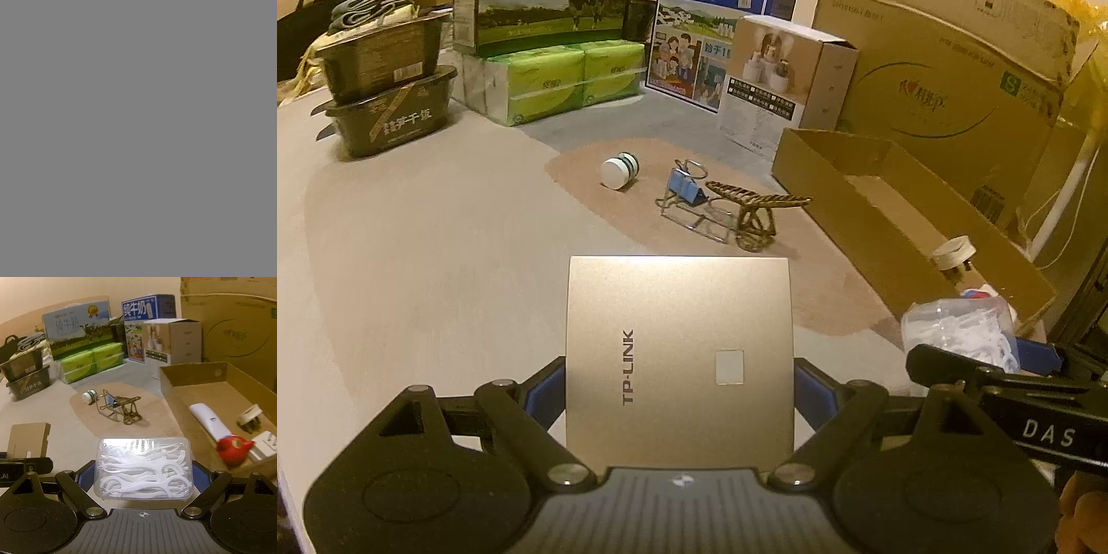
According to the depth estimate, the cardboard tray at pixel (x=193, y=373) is 435 mm from the camera.
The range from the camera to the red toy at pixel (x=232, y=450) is 173 mm.
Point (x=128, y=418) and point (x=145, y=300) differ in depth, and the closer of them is point (x=128, y=418).
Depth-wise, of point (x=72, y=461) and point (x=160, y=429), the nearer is point (x=72, y=461).
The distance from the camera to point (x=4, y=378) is 1041 mm.
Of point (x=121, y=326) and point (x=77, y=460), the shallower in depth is point (x=77, y=460).
